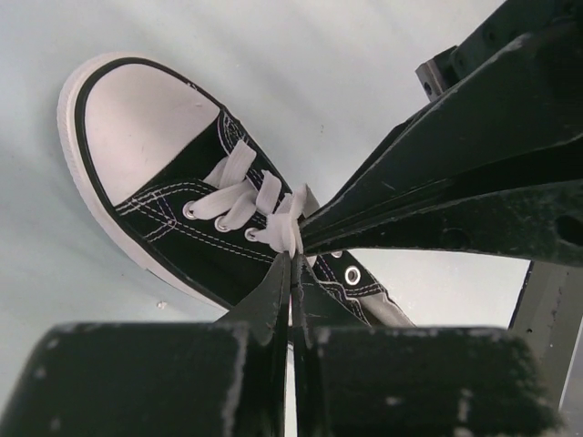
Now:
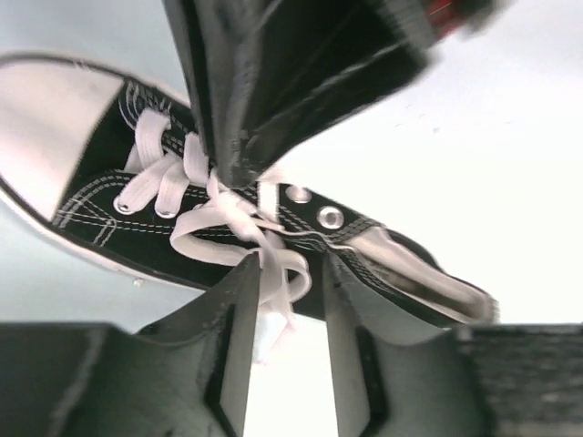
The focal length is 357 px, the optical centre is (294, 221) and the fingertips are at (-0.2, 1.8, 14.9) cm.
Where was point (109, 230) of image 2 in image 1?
[166, 229]
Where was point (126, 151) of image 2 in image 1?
[210, 167]
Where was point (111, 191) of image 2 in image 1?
[187, 195]
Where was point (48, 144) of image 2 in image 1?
[150, 140]
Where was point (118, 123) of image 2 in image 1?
[213, 142]
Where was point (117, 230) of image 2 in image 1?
[172, 231]
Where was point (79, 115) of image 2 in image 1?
[185, 125]
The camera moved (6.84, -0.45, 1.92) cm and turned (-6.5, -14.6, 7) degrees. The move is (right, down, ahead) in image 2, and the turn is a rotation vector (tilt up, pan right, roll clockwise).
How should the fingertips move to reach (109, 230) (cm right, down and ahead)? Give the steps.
Same point in image 1: (166, 229)
Lens distortion: small
Corrected for the turn = (166, 229) rotated by (6.5, 14.6, -7) degrees = (261, 198)
Disparity in x = 261 − 109 = 152 px
Pixels from centre = 261 − 294 = -33 px
Depth = (focal length × move right − pixels from centre × move ahead) / disparity = (357 × 6.84 − (-33) × 1.92) / 152 = (2441.88 − (-63.36)) / 152 = 2505.24 / 152 = 16.5 cm
Right of the camera = (x − centre x) × depth / focal length = (109 − 294) × 16.5 / 357 = -8.6 cm
Down from the camera = (y − centre y) × depth / focal length = (230 − 221) × 16.5 / 357 = 0.4 cm
Offset = (right, down, depth) − fingertips = (-8.6, 0.4, 16.5) − (-0.2, 1.8, 14.9) = (-8.4, -1.4, 1.6) cm
If I closed now, would that point be between the fingertips? no
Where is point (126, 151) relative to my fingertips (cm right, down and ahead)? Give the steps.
Same point in image 1: (210, 167)
Lens distortion: small
Corrected for the turn = (210, 167) rotated by (6.5, 14.6, -7) degrees = (293, 132)
Disparity in x = 293 − 126 = 167 px
Pixels from centre = 293 − 294 = -1 px
Depth = (focal length × move right − pixels from centre × move ahead) / disparity = (357 × 6.84 − (-1) × 1.92) / 167 = (2441.88 − (-1.92)) / 167 = 2443.8 / 167 = 14.6 cm
Right of the camera = (x − centre x) × depth / focal length = (126 − 294) × 14.6 / 357 = -6.9 cm
Down from the camera = (y − centre y) × depth / focal length = (151 − 221) × 14.6 / 357 = -2.9 cm
Offset = (right, down, depth) − fingertips = (-6.9, -2.9, 14.6) − (-0.2, 1.8, 14.9) = (-6.7, -4.7, -0.3) cm
If I closed now, would that point be between the fingertips? no
